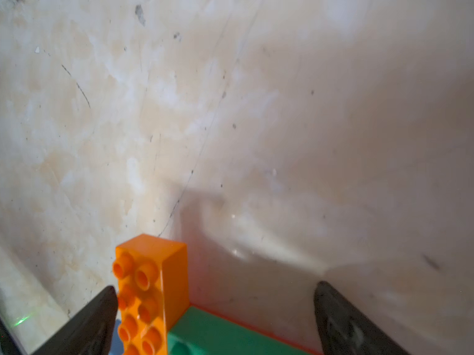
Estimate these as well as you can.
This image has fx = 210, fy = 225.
Are my fingertips within 0.91 centimetres of the green brick at (227,340)? (yes/no) -> no
Q: fingertip offset to the orange brick at (150,304) in gripper frame? -> 2.9 centimetres left / 0.3 centimetres down / 0.0 centimetres forward
